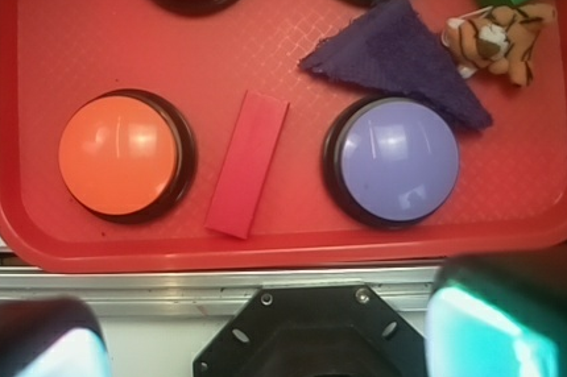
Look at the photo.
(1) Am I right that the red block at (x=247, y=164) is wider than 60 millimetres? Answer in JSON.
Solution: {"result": false}
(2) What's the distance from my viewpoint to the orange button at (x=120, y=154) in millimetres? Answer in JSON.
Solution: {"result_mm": 258}
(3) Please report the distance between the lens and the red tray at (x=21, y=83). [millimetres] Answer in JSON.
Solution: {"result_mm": 289}
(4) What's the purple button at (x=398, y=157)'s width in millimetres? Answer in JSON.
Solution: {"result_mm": 81}
